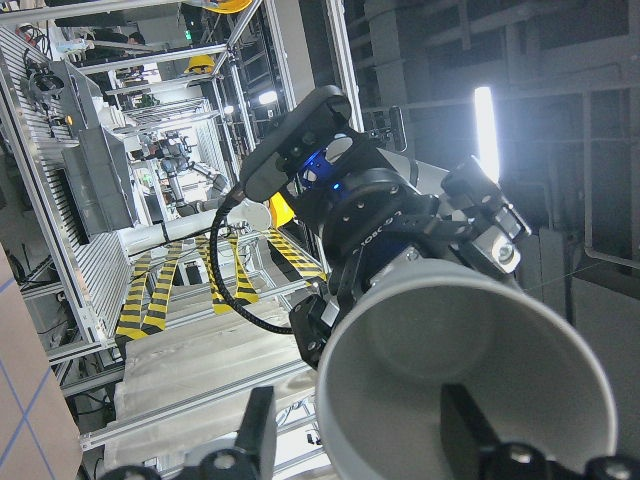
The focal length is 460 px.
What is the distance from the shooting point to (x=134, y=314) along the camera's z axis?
6.502 ft

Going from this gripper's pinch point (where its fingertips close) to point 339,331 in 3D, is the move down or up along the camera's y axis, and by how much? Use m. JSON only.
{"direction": "up", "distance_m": 0.031}

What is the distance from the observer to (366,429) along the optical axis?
0.151 meters

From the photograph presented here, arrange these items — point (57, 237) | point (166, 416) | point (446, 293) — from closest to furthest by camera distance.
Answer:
point (446, 293)
point (166, 416)
point (57, 237)

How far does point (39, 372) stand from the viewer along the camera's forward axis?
107.9 cm

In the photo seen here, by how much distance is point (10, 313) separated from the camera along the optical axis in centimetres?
101.7

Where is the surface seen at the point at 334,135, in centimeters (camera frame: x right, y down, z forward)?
(0.7, -6.6, 28.8)

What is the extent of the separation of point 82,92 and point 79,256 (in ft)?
2.892

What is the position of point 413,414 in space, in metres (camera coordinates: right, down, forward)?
(0.033, 0.063, 0.169)

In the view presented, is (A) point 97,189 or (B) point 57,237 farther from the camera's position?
(A) point 97,189

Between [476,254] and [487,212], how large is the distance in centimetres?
2.6

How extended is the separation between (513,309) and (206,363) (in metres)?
2.790

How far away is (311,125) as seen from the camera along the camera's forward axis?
280 mm

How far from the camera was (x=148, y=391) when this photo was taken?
2.598m

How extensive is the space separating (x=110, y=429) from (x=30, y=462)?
370 millimetres

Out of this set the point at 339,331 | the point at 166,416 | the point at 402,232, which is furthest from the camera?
the point at 166,416

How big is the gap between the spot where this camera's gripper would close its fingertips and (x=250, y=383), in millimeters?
1273

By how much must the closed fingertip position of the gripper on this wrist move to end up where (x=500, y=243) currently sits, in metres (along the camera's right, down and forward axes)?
(0.066, -0.057, 0.044)

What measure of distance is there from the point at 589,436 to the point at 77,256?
1.891 metres

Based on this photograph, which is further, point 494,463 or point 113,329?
point 113,329

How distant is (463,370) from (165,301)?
2032 millimetres

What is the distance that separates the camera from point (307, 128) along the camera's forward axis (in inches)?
11.04

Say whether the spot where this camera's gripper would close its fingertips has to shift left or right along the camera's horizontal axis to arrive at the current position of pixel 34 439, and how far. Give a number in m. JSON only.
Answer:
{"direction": "left", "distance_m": 0.610}

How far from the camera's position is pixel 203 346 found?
2.950m

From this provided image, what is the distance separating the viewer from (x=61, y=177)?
1.807 meters

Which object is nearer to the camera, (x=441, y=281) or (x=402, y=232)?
(x=441, y=281)

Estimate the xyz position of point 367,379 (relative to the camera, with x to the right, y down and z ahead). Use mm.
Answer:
(17, 52, 174)
